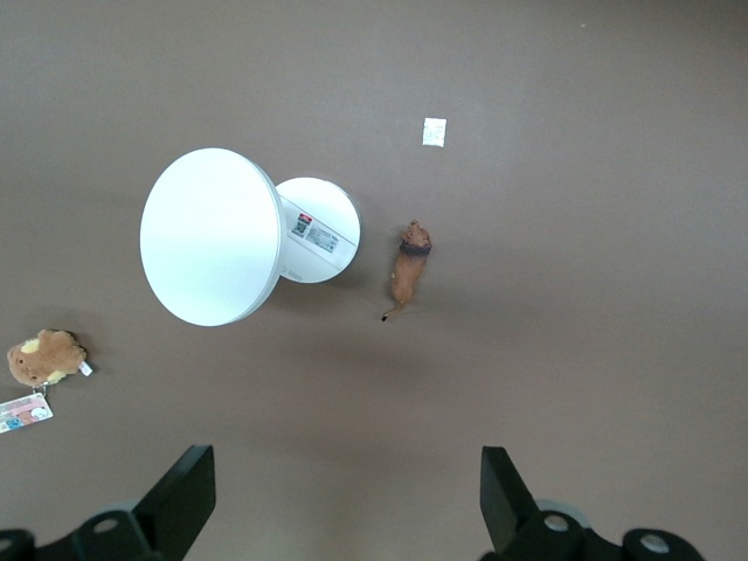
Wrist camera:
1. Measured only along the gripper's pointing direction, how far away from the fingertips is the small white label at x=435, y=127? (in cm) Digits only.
36.7
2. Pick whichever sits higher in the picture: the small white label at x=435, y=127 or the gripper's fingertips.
the small white label at x=435, y=127
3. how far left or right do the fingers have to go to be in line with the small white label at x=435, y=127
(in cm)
7.5 to the right
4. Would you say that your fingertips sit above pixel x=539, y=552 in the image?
yes
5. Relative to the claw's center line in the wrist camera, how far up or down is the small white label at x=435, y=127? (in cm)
20.9 up
